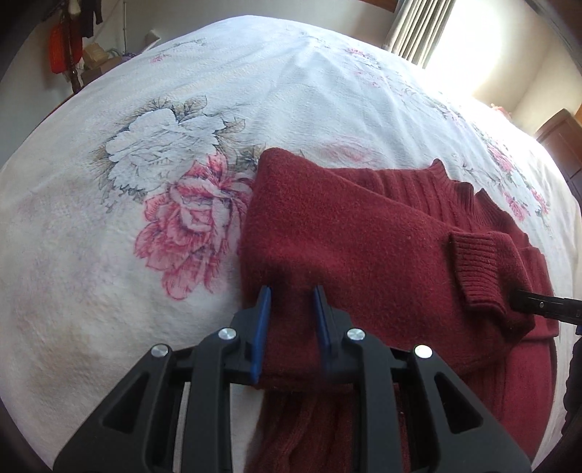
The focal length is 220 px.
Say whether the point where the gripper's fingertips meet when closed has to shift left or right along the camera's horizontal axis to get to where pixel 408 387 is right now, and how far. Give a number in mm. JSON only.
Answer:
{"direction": "right", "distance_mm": 40}

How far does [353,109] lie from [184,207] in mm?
311

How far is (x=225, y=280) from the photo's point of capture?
12.6 centimetres

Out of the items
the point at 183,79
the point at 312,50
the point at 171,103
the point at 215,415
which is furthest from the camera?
the point at 312,50

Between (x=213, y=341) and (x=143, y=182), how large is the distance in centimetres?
14.9

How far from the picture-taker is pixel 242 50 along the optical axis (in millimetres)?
393

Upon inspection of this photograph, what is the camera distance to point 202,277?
124 millimetres

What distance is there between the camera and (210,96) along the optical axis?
9.91 inches

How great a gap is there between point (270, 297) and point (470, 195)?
293mm

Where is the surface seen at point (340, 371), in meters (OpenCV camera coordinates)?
(0.016, 0.044, 0.063)

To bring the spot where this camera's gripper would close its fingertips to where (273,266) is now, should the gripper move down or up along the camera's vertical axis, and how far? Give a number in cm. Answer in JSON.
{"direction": "up", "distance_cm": 2.0}

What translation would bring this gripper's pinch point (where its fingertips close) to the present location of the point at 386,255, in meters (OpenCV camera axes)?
(0.062, -0.024, 0.007)

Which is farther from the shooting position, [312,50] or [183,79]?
[312,50]

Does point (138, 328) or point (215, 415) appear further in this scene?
point (138, 328)

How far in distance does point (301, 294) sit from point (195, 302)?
6.1 cm

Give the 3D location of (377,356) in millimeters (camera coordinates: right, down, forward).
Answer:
(29, 40, 64)

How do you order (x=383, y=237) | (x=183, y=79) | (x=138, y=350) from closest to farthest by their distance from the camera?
1. (x=138, y=350)
2. (x=383, y=237)
3. (x=183, y=79)

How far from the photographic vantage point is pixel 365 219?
0.150 meters

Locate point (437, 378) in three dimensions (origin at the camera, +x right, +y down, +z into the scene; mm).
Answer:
(47, 45, 50)

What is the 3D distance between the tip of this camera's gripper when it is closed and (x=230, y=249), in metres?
0.048

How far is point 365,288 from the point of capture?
125mm

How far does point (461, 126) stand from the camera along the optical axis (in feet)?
1.396

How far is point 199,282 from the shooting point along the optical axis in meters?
0.122

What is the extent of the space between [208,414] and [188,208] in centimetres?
13.7

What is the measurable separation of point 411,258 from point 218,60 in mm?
501

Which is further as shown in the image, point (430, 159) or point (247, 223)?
point (430, 159)

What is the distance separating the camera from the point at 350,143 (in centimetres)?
25.3
